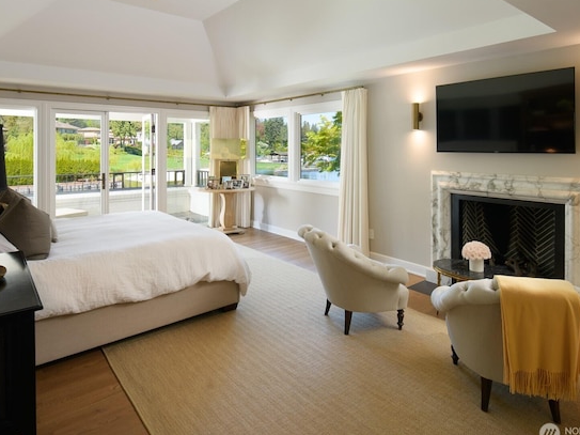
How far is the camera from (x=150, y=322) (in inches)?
131

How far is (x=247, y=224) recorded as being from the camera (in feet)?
26.7

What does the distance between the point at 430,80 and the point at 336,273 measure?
8.82 ft

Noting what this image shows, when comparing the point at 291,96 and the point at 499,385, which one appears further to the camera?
the point at 291,96

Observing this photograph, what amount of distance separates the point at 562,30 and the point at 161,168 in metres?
5.96

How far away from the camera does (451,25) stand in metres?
3.79

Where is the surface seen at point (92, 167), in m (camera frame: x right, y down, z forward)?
(-3.13, -0.79, 6.59)

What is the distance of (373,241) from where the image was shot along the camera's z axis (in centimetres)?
558

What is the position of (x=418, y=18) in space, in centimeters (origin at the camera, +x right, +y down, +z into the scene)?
(121, -187, 389)

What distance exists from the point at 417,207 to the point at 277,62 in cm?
282

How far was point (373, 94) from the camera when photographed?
17.7 feet

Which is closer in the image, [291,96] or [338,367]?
[338,367]

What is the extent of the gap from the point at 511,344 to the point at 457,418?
1.73 feet

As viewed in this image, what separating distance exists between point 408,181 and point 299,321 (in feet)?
7.81

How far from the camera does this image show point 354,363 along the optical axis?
291cm

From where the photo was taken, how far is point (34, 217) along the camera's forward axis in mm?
2995

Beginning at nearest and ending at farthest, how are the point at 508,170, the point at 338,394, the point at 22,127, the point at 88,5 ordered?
the point at 338,394
the point at 508,170
the point at 88,5
the point at 22,127

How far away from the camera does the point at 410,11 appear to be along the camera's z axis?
3861 millimetres

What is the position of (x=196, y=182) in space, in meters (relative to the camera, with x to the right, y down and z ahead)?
(-1.78, -0.67, 7.87)

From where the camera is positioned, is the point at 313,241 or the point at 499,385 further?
the point at 313,241

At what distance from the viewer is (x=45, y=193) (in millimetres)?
6094

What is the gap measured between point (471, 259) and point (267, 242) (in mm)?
3782

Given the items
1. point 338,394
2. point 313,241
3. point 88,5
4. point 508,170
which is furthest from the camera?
point 88,5
